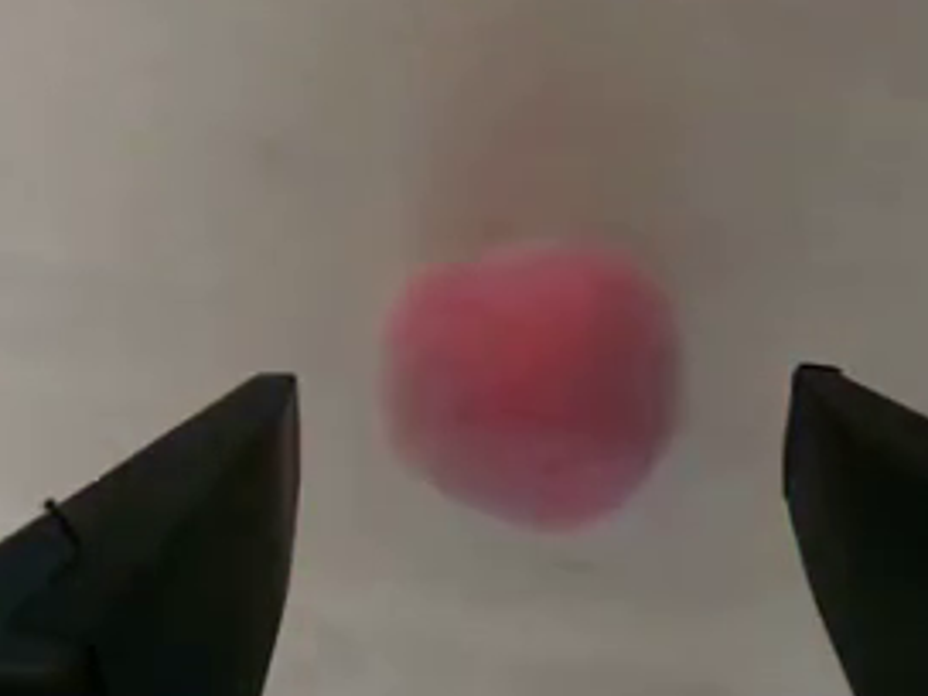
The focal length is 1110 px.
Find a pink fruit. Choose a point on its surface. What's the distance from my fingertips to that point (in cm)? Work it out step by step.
Where the fingertips would meet: pixel (535, 416), depth ≈ 10.9 cm
Pink fruit: pixel (530, 329), depth ≈ 14.0 cm
Forward = object depth - fingertip depth = 14.0 - 10.9 = 3.1 cm
Right of the fingertips ≈ 0.2 cm
Down from the fingertips ≈ -0.6 cm
Straight-line distance = √(forward² + right² + down²) = √(3.1² + 0.2² + (-0.6)²) = 3.2 cm
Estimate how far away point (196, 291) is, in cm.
14.1
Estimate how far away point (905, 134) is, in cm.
12.9
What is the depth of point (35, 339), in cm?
14.5
